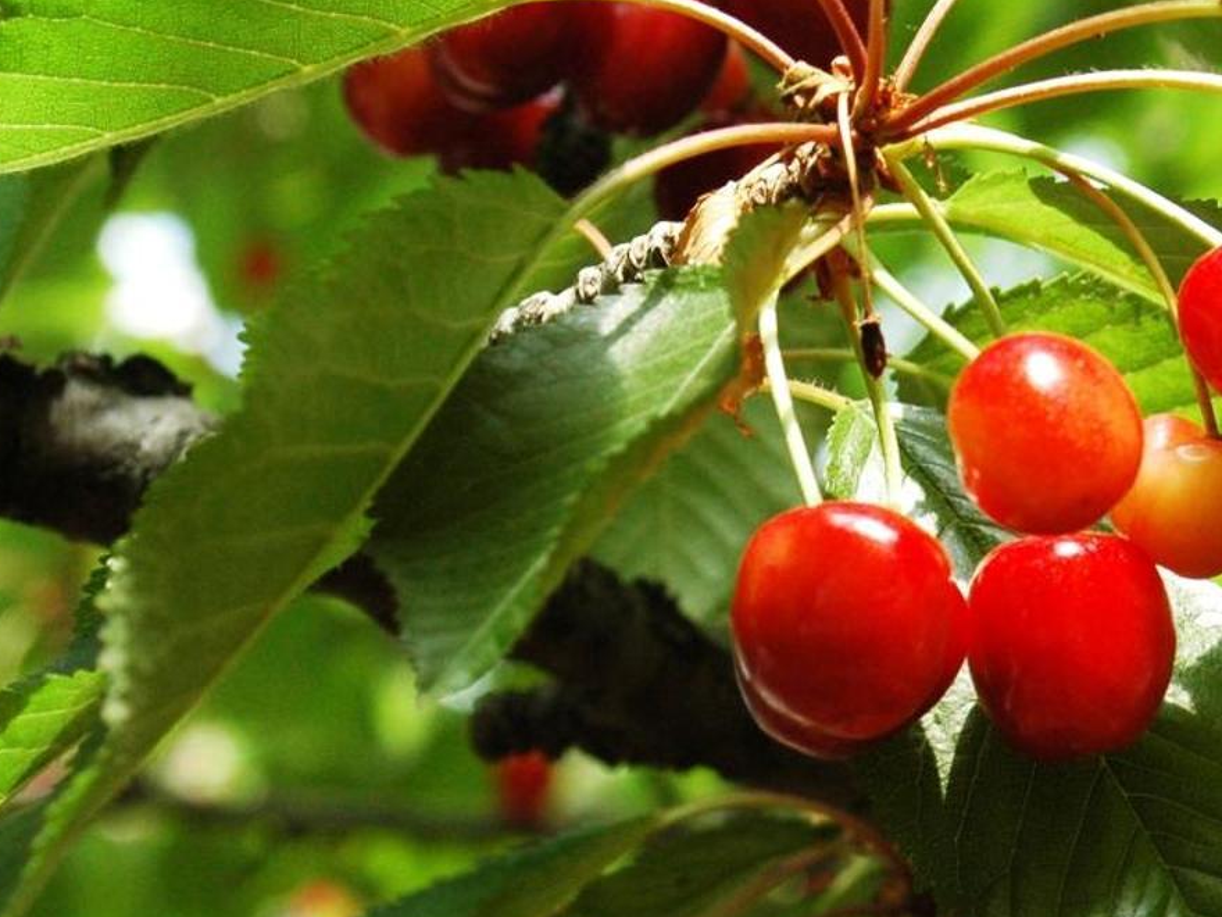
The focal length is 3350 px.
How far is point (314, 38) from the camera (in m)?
0.29
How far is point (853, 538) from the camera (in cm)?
28.8
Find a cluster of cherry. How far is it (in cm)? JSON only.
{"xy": [1051, 485], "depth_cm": 29.2}
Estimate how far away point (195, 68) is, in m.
0.30
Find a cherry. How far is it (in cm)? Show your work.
Position in the image: (843, 624)
Endpoints: (818, 757), (868, 505)
Span in the image = √((868 − 818)² + (757 − 505)²) = 257 px
Physical span ≈ 2.2 cm
Distance = focal length × physical span / span in the image = 3350 × 2.2 / 257 = 28.7 cm
